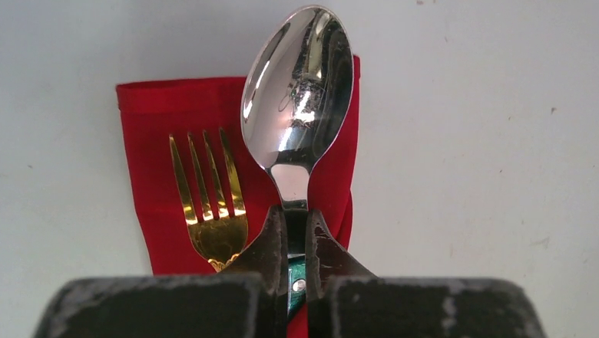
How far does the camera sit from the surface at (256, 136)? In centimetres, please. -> 12.6 centimetres
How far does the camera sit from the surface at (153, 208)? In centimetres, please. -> 14.5 centimetres
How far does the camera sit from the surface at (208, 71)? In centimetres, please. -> 14.8 centimetres
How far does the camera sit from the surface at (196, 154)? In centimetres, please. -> 14.4 centimetres
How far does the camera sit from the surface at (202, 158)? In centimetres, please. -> 14.5 centimetres
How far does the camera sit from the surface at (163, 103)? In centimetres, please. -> 13.8 centimetres
